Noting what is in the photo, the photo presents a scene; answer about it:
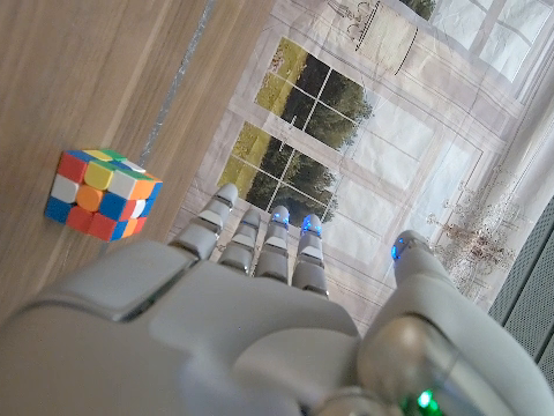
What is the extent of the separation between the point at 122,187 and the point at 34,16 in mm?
106

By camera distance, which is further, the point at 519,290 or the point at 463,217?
the point at 519,290

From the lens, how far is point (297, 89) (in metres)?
0.59

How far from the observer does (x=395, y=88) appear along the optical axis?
1.940 feet

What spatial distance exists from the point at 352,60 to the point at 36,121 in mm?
584

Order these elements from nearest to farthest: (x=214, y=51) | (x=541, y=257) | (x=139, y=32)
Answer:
1. (x=139, y=32)
2. (x=214, y=51)
3. (x=541, y=257)

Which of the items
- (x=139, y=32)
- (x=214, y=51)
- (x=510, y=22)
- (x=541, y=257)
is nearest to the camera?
(x=139, y=32)

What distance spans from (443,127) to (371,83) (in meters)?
0.21

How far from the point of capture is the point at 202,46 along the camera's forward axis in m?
0.36

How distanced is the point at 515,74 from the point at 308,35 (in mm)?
520

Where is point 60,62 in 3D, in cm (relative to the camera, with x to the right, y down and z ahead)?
(-14.0, -8.7, 18.5)

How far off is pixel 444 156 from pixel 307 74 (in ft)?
1.26

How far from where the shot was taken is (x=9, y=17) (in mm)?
149

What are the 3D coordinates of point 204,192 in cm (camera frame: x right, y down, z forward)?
(-16.1, -3.2, 60.7)

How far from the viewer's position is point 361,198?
0.61 metres

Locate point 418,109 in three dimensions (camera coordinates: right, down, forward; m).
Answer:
(0.343, -0.220, 0.595)

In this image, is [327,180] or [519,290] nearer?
[327,180]

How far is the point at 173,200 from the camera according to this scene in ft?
1.76

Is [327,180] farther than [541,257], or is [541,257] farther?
[541,257]

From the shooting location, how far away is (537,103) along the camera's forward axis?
1.963 ft

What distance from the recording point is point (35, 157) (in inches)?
7.86

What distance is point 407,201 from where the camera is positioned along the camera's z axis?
0.62 metres

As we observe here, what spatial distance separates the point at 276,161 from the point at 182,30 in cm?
33.3
